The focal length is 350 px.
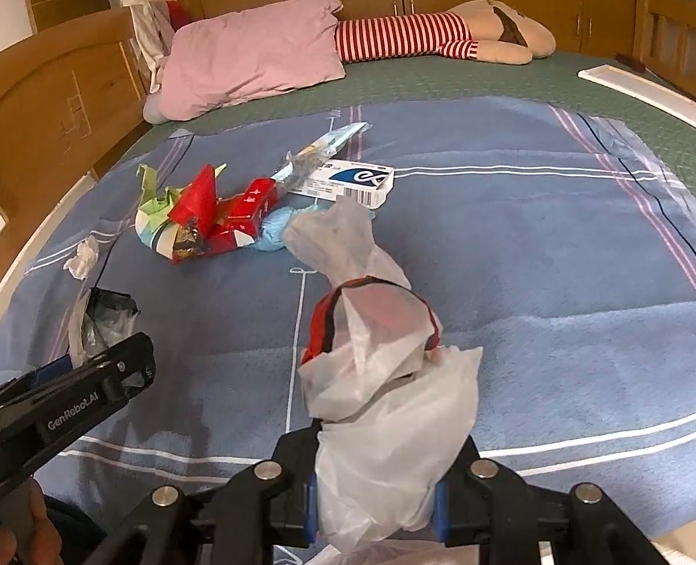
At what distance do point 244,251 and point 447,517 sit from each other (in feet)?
1.008

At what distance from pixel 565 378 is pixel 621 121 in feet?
1.912

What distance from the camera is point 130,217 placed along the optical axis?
1.496 ft

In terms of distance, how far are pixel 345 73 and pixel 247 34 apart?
330 mm

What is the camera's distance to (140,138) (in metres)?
0.837

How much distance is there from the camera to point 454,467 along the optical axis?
0.242ft

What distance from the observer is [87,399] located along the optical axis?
10.7 cm

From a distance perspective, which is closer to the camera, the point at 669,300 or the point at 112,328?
the point at 112,328

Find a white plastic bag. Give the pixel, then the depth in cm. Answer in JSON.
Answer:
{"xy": [383, 401], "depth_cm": 7.8}

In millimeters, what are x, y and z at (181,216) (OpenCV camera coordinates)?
(-151, -62, 288)

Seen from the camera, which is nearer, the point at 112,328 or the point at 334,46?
the point at 112,328

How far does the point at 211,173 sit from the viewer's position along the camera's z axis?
29.1 cm

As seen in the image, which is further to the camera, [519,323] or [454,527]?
[519,323]

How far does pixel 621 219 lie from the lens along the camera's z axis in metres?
0.276

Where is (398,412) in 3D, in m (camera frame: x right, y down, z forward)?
(0.011, 0.030, 0.075)

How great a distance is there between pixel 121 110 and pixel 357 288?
3.621ft

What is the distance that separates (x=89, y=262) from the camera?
0.365 meters

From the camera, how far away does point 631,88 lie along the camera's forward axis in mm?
618
